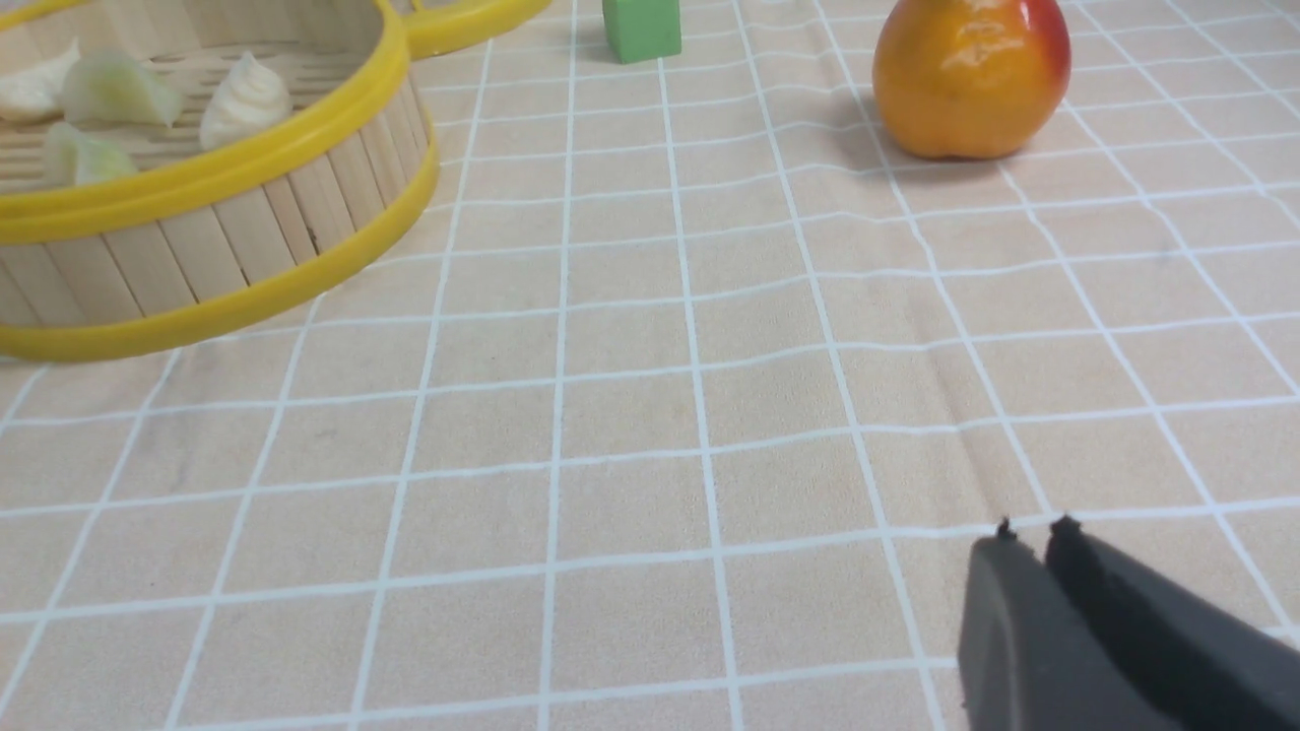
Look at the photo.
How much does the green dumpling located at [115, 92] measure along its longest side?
2.1 inches.
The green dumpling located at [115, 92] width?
1.2 inches.
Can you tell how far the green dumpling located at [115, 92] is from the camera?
16.6 inches.
